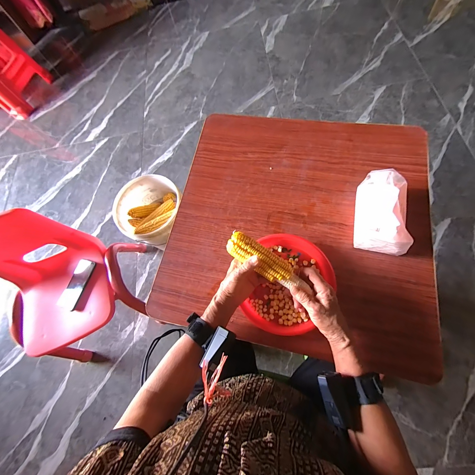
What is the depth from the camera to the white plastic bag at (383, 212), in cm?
47.0
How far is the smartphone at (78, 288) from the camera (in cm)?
68.9
